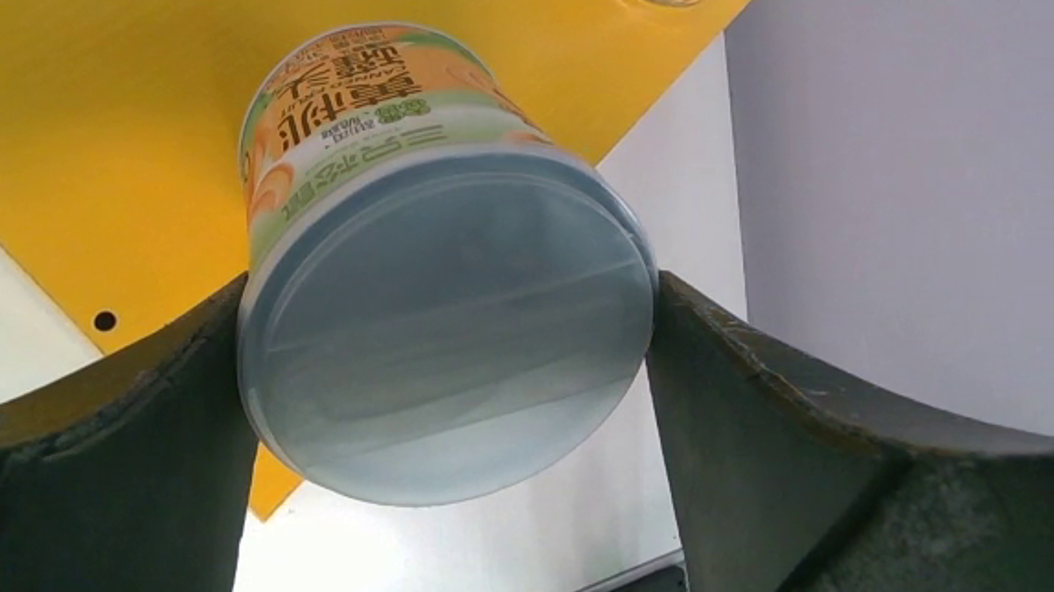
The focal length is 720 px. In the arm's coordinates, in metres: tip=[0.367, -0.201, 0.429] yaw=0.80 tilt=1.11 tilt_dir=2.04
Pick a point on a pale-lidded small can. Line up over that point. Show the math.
Pale-lidded small can: at (447, 315)
Where the gripper would land: (460, 287)
Error right in the image ~ -0.021 m
Error up in the image ~ -0.005 m
Image right, in the arm's axes = (cos(yaw), sin(yaw)) = (cos(0.80), sin(0.80)) = (0.697, 0.717)
Image up, in the arm's axes = (-sin(yaw), cos(yaw)) = (-0.717, 0.697)
Move = error right * image right + error up * image up = -0.021 * (0.697, 0.717) + (-0.005) * (-0.717, 0.697) = (-0.011, -0.019) m
New position = tip + move = (0.367, -0.201) + (-0.011, -0.019) = (0.356, -0.220) m
Length of the move = sqrt((-0.011)**2 + (-0.019)**2) = 0.022 m
Lined up already (within 0.02 m)? 0.022 >= 0.02, so no
